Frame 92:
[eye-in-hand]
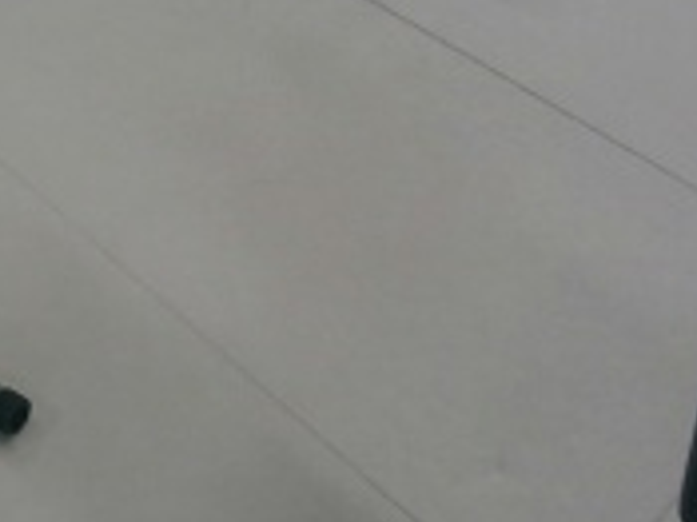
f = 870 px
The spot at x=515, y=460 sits 166 millimetres from the camera.
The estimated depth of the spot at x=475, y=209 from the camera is 193 millimetres.
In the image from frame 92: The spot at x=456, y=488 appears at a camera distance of 163 millimetres.
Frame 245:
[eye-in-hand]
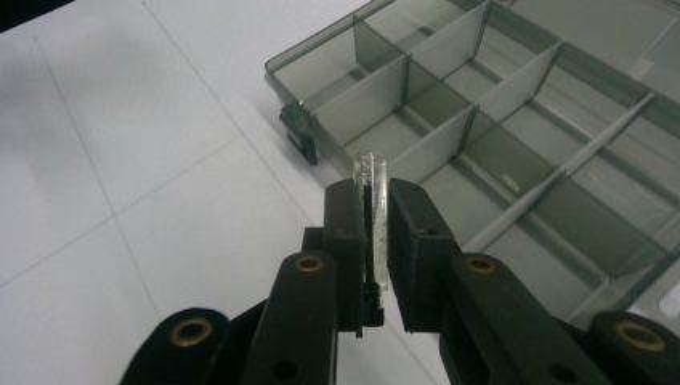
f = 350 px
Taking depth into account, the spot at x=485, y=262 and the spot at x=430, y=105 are 147 millimetres apart.
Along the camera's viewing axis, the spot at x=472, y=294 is 61 millimetres out.
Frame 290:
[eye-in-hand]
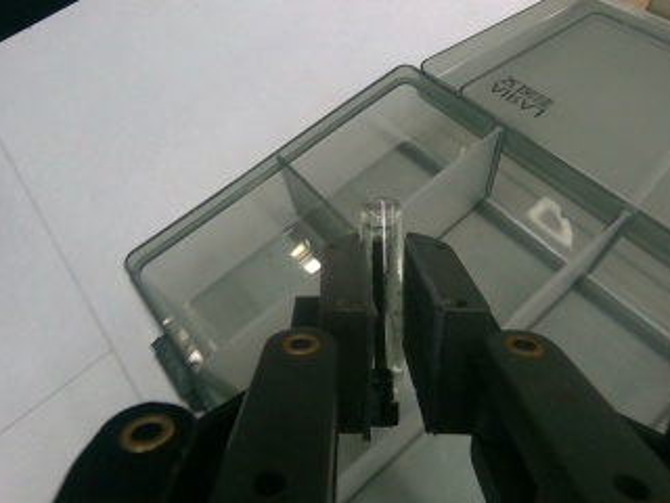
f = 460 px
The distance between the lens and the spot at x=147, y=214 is 212 millimetres.
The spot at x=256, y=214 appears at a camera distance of 177 millimetres.
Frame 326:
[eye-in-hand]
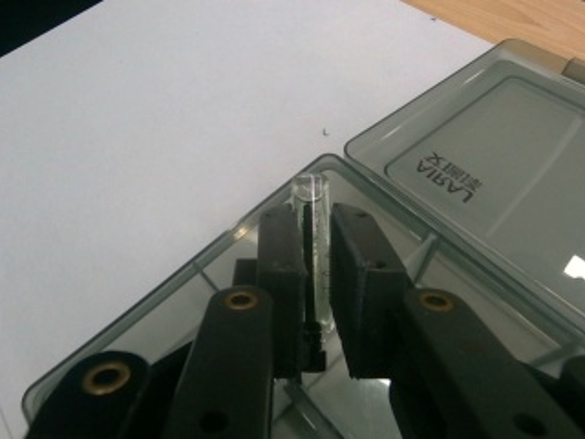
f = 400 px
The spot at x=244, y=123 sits 216 millimetres from the camera.
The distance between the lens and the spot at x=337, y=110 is 215 millimetres.
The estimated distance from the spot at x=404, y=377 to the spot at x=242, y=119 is 175 millimetres.
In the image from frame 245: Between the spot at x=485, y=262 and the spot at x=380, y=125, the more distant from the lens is the spot at x=380, y=125.
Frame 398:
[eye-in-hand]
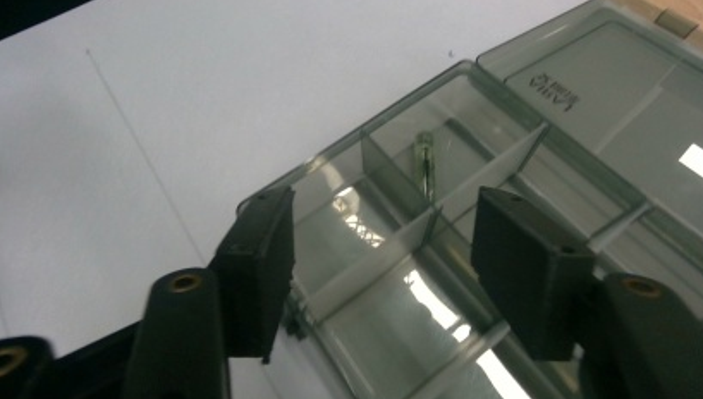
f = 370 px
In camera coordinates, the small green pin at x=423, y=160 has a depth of 200 millimetres.
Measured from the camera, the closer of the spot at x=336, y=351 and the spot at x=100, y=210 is the spot at x=336, y=351.
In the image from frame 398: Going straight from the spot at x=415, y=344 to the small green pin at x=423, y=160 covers 92 millimetres.
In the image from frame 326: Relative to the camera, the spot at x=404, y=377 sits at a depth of 71 millimetres.
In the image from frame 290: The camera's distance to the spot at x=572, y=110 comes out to 207 millimetres.
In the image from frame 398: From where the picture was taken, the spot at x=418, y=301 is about 169 millimetres away.
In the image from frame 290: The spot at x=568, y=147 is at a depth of 198 millimetres.
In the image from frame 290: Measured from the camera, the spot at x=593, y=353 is 154 millimetres away.
